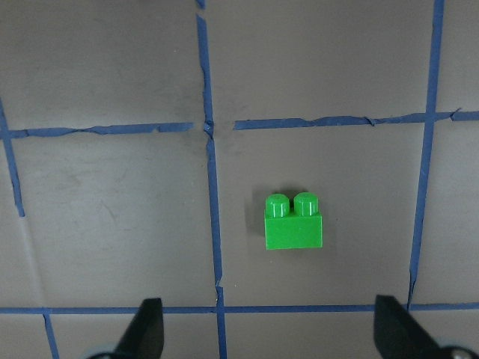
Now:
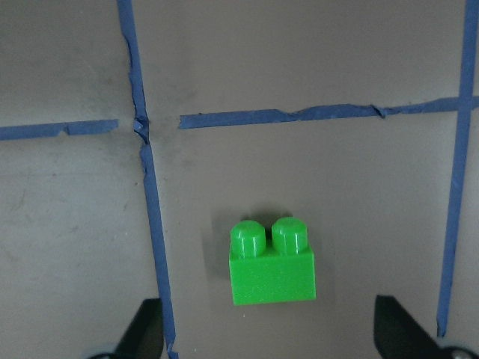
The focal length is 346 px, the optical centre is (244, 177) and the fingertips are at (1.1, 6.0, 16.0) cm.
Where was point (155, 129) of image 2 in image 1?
[217, 130]
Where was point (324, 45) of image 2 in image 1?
[333, 76]
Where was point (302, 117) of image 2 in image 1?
[317, 124]
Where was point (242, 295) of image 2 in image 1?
[272, 242]
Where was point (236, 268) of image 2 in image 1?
[269, 223]
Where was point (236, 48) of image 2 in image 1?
[275, 77]
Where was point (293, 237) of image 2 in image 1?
[308, 204]
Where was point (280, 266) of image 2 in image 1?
[299, 223]
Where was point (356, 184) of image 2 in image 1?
[353, 171]
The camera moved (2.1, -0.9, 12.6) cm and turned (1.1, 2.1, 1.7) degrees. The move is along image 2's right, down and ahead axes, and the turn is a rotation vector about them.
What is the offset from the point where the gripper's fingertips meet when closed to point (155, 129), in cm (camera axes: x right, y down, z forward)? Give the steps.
Match in image 1: (217, 130)
Lens distortion: small
Without the rotation = (217, 130) rotated by (-1.1, -2.1, -1.7) degrees = (203, 138)
Shift in x = 203 - 155 = 48 px
Pixels from centre = 203 - 244 = -41 px
Depth = (focal length * move right - pixels from centre * move ahead) / shift = (346 * 2.1 - (-41) * 12.6) / 48 = (726.6 - (-516.6)) / 48 = 1243.2 / 48 = 25.9 cm
Right of the camera = (x - centre x) * depth / focal length = (155 - 244) * 25.9 / 346 = -6.7 cm
Down from the camera = (y - centre y) * depth / focal length = (129 - 177) * 25.9 / 346 = -3.6 cm
Offset = (right, down, depth) - fingertips = (-6.7, -3.6, 25.9) - (1.1, 6.0, 16.0) = (-7.8, -9.6, 9.9) cm
Between the fingers? no
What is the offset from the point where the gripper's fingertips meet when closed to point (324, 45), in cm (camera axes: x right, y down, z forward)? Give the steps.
Match in image 1: (333, 76)
Lens distortion: small
Without the rotation = (333, 76) rotated by (-1.1, -2.1, -1.7) degrees = (316, 82)
Shift in y = 82 - 45 = 37 px
Pixels from centre = 82 - 177 = -95 px
Depth = (focal length * move down - pixels from centre * move ahead) / shift = (346 * (-0.9) - (-95) * 12.6) / 37 = (-311.4 - (-1197)) / 37 = 885.6 / 37 = 23.9 cm
Right of the camera = (x - centre x) * depth / focal length = (324 - 244) * 23.9 / 346 = 5.5 cm
Down from the camera = (y - centre y) * depth / focal length = (45 - 177) * 23.9 / 346 = -9.1 cm
Offset = (right, down, depth) - fingertips = (5.5, -9.1, 23.9) - (1.1, 6.0, 16.0) = (4.4, -15.1, 7.9) cm
Between the fingers? no
